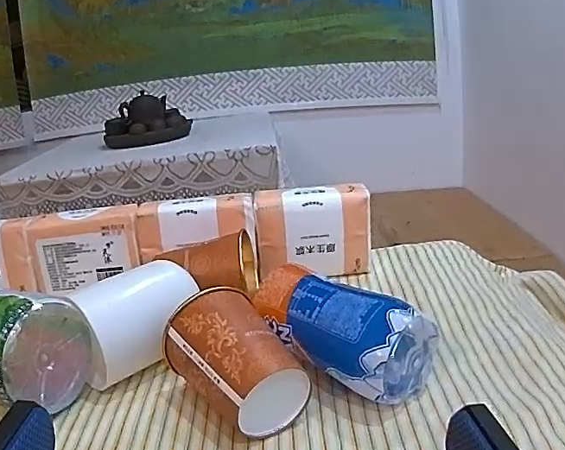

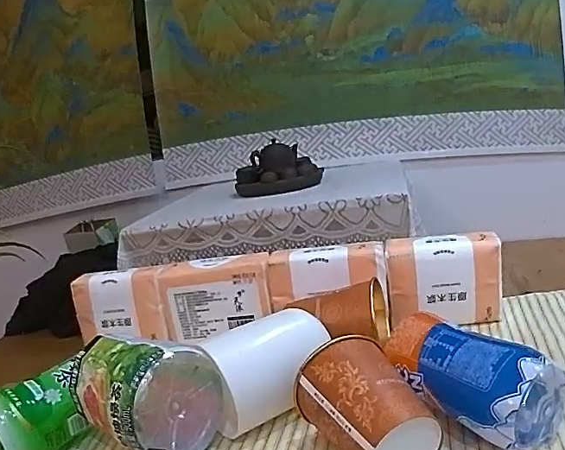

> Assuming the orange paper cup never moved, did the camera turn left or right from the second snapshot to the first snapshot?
Right.
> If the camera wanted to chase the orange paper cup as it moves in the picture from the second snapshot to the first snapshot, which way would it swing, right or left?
Left.
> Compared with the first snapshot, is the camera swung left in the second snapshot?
Yes.
